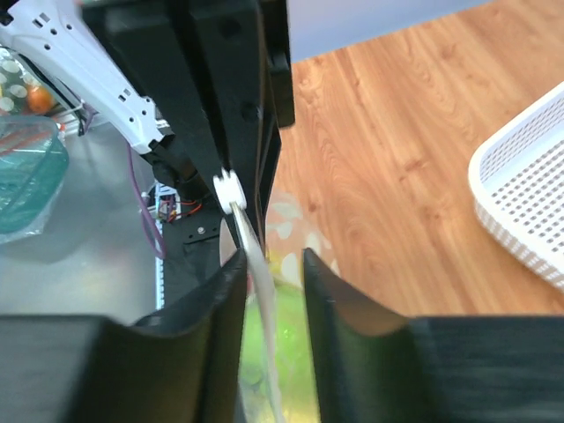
what is distance of pixel (25, 208) to the camera
(in centimetres) Answer: roughly 60.5 cm
For pixel (457, 180) and pixel (449, 289), how much farther from the camera is the first in centimetres? Answer: roughly 7.0 cm
Who's closer to the camera, pixel (218, 397) or pixel (391, 208)? Answer: pixel (218, 397)
Range to pixel (544, 73) in centimetres? Answer: roughly 55.2 cm
distance camera pixel (328, 70)
(in centimetres) Answer: roughly 66.8 cm
Please estimate how far pixel (218, 397) lies from pixel (25, 208). (in centimetres) Answer: roughly 69.3 cm
